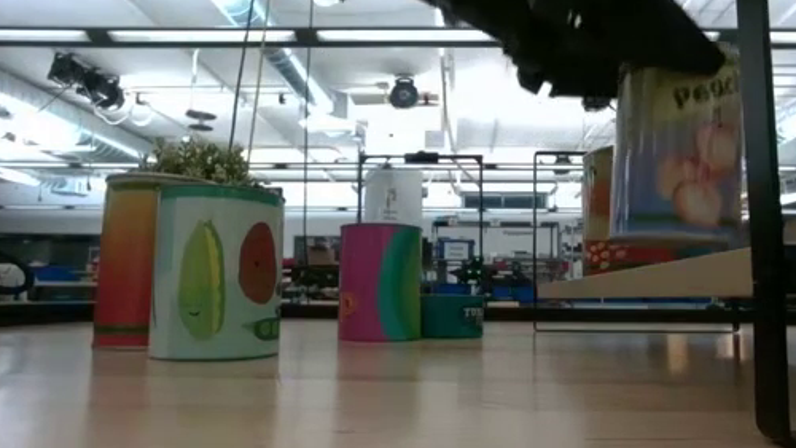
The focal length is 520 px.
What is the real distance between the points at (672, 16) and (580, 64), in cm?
9.4
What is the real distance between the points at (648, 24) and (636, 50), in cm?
1.3
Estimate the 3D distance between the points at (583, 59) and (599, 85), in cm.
2.0
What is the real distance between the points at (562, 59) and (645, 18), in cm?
9.9
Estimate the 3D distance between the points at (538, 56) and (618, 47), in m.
0.11
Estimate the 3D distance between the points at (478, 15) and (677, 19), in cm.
10.3
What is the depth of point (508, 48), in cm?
30.7
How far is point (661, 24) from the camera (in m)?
0.24
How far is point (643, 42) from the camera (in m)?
0.24
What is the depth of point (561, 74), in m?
0.34
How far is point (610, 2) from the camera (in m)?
0.24
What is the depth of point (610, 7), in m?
0.24
